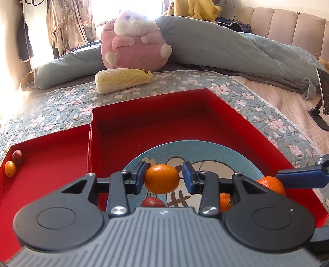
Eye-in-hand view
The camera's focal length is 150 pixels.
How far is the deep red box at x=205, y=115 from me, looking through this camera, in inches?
12.7
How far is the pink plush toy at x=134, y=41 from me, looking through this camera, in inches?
22.0
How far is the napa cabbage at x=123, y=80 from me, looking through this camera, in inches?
18.6
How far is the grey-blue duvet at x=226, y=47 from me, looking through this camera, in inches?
23.6
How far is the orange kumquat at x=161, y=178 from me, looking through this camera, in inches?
5.2
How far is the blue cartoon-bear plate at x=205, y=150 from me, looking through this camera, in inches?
8.8
